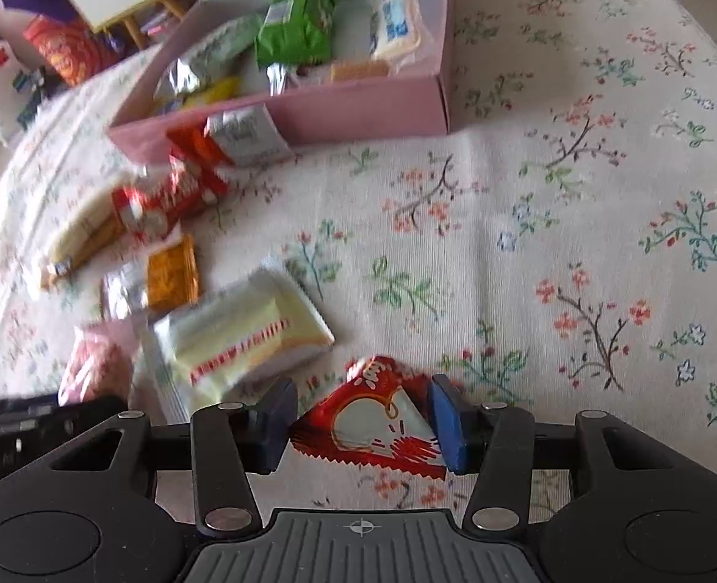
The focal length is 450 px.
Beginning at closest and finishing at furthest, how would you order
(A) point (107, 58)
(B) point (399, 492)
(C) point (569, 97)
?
1. (B) point (399, 492)
2. (C) point (569, 97)
3. (A) point (107, 58)

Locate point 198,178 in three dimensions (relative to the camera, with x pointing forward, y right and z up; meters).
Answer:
(0.268, -0.101, 0.070)

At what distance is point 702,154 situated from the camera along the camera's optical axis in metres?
0.189

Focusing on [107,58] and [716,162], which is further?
[107,58]

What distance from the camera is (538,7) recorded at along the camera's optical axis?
28.3 cm

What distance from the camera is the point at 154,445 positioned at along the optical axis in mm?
84

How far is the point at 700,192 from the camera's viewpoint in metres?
0.181

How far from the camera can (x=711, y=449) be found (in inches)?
5.31

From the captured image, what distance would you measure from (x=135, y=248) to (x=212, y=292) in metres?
0.084

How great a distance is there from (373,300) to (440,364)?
1.79 inches

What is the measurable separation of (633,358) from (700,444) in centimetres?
4.9

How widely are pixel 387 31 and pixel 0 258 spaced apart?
0.424 m

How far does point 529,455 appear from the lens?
7.4 centimetres

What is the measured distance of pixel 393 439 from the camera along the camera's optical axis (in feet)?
0.404

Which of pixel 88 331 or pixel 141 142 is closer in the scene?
pixel 88 331

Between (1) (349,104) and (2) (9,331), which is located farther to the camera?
(2) (9,331)

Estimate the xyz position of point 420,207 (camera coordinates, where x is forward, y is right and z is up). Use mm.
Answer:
(231, 32, 43)

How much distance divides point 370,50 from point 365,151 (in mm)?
107

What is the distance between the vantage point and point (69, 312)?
28.2cm

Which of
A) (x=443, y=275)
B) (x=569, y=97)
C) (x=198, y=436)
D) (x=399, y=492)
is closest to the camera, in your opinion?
(x=198, y=436)

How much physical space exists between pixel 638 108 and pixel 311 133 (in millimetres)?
201

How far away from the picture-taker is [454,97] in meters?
0.260

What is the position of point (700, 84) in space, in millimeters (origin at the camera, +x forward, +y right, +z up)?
(208, 218, 130)
